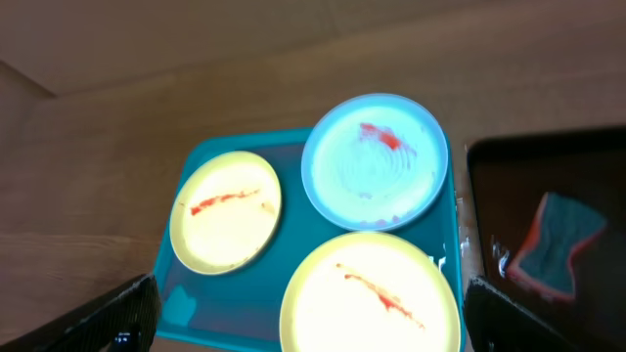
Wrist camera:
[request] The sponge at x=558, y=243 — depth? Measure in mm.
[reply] The range from the camera to the sponge at x=558, y=243 is 298 millimeters.
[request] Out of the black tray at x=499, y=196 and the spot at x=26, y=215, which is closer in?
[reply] Measured from the camera, the closer of the black tray at x=499, y=196 and the spot at x=26, y=215 is the black tray at x=499, y=196.
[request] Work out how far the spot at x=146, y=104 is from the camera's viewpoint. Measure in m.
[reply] The spot at x=146, y=104 has a depth from the camera of 0.69 meters.
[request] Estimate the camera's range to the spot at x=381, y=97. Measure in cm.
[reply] The depth of the spot at x=381, y=97 is 43 centimeters.
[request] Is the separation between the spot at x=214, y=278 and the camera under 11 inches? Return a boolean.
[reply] false
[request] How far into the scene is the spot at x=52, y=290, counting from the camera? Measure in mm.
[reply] The depth of the spot at x=52, y=290 is 540 millimeters.
